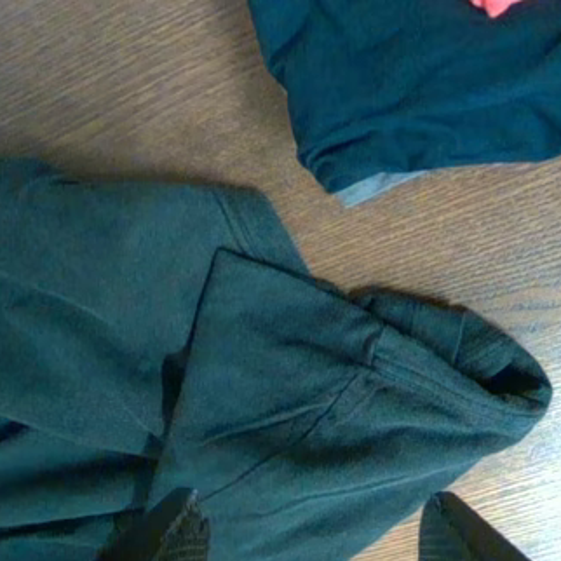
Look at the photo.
(1) Tell me whether the folded-over sleeve seen at (351, 401) sits left of the fingers. Yes or no?
Solution: No.
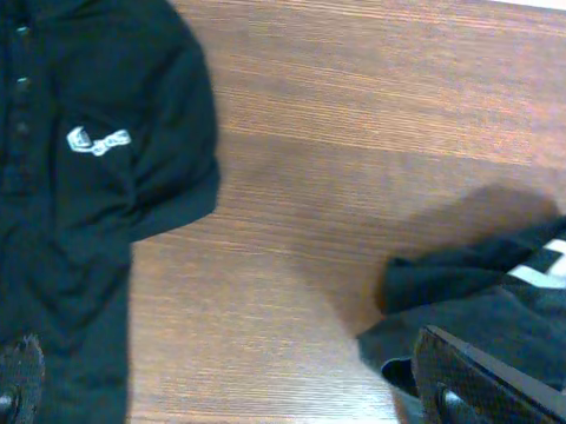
(2) Tell me whether the small white chest logo seen at (98, 146) sits left of the fingers. Yes or no?
Solution: Yes.
